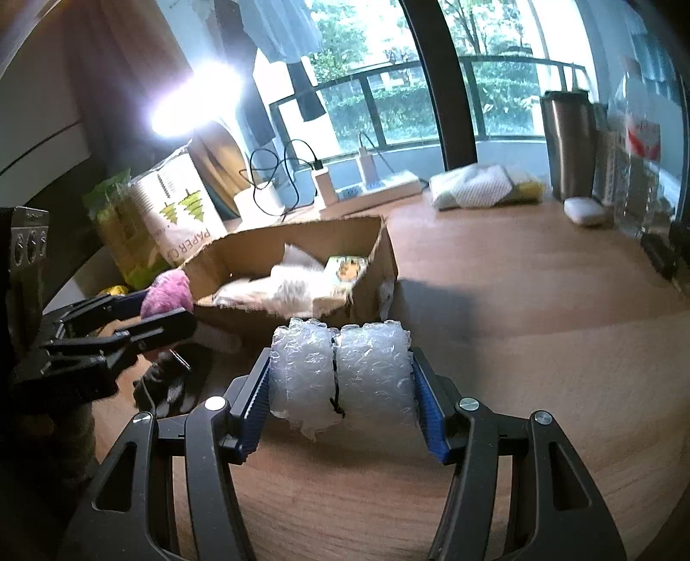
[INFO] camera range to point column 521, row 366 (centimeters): 15.2
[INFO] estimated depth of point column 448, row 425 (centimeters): 6.6
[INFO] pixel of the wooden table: column 539, row 345
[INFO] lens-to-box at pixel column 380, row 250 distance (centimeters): 21.2
